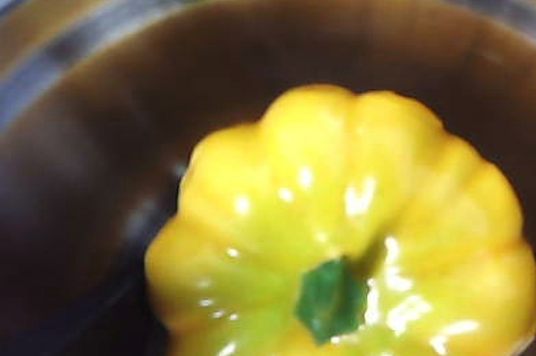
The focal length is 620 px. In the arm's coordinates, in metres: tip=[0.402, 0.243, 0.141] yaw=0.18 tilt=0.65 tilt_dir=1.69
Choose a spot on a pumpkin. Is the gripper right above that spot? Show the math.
Pumpkin: pixel (342, 269)
Spot straight below the gripper: (344, 279)
Gap right in the picture ≈ -0.002 m
Gap up in the picture ≈ 0.000 m
Picture right, in the arm's axes = (cos(yaw), sin(yaw)) = (cos(0.18), sin(0.18)) = (0.984, 0.179)
Picture up, in the arm's axes = (-sin(yaw), cos(yaw)) = (-0.179, 0.984)
Move = gap right × picture right + gap up × picture up = -0.002 × (0.984, 0.179) + 0.000 × (-0.179, 0.984) = (-0.002, 0.000) m
Target = tip + move = (0.402, 0.243) + (-0.002, 0.000) = (0.400, 0.243) m
Length of the move = √((-0.002)² + 0.000²) = 0.002 m
Lined up (within 0.02 m)? 0.002 < 0.02, so yes
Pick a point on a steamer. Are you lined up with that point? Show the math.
Steamer: pixel (54, 134)
Spot straight below the gripper: (344, 279)
Gap right in the picture ≈ -0.054 m
Gap up in the picture ≈ 0.024 m
Picture right, in the arm's axes = (cos(yaw), sin(yaw)) = (cos(0.18), sin(0.18)) = (0.984, 0.179)
Picture up, in the arm's axes = (-sin(yaw), cos(yaw)) = (-0.179, 0.984)
Move = gap right × picture right + gap up × picture up = -0.054 × (0.984, 0.179) + 0.024 × (-0.179, 0.984) = (-0.057, 0.014) m
Target = tip + move = (0.402, 0.243) + (-0.057, 0.014) = (0.345, 0.257) m
Length of the move = √((-0.057)² + 0.014²) = 0.059 m
Lined up (within 0.02 m)? 0.059 ≥ 0.02, so no
